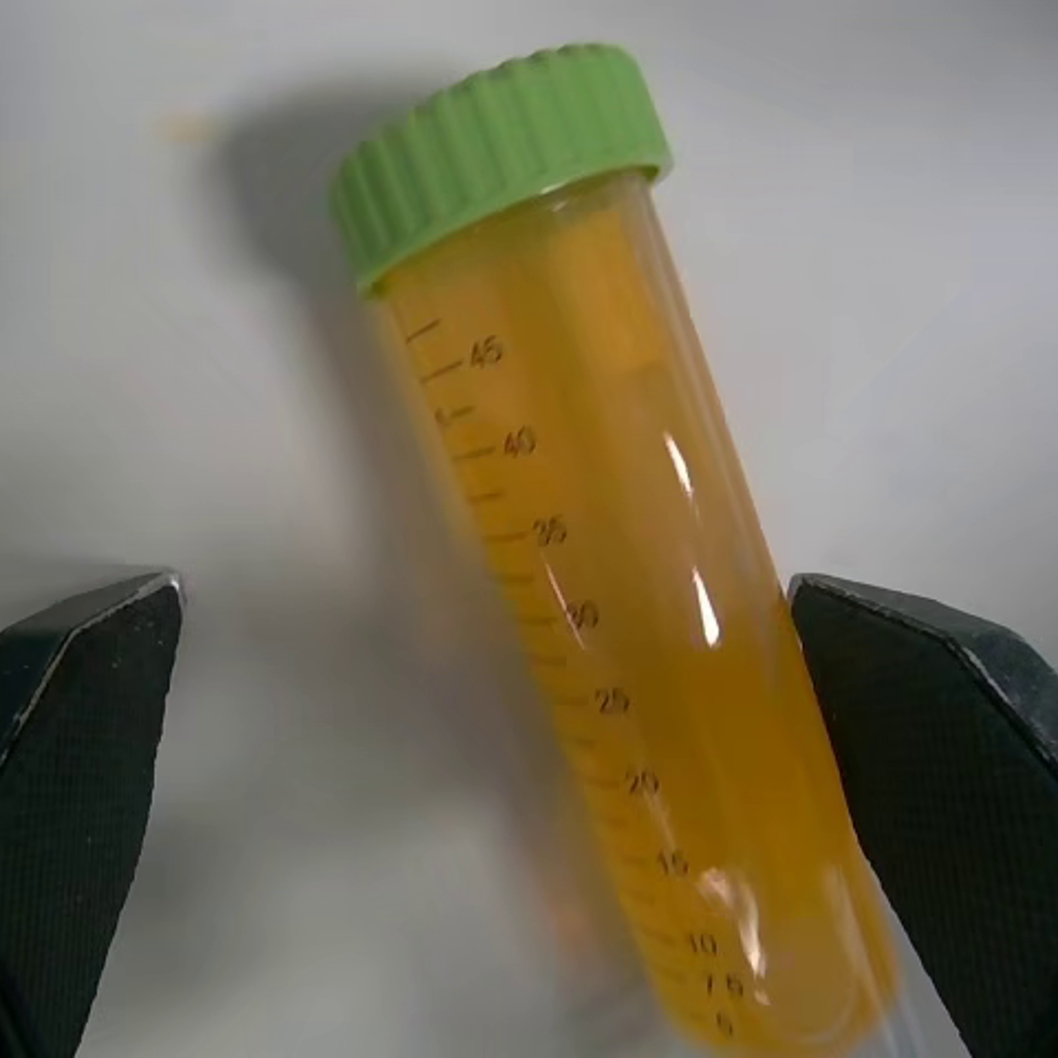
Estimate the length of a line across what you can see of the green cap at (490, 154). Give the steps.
Actual span ≈ 3.4 cm
Endpoints: (334, 213), (650, 94)
Span in pixels = √((650 - 334)² + (213 - 94)²) = 338 px
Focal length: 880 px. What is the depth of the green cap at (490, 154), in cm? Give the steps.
Distance from the camera = focal length · actual span / span in pixels = 880 · 3.4 / 338 = 8.9 cm
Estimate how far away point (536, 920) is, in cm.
11.0
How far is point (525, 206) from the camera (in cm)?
8.2
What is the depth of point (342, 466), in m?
0.102
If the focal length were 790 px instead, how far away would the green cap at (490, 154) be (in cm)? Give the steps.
Distance from the camera = focal length · actual span / span in pixels = 790 · 3.4 / 338 = 7.9 cm
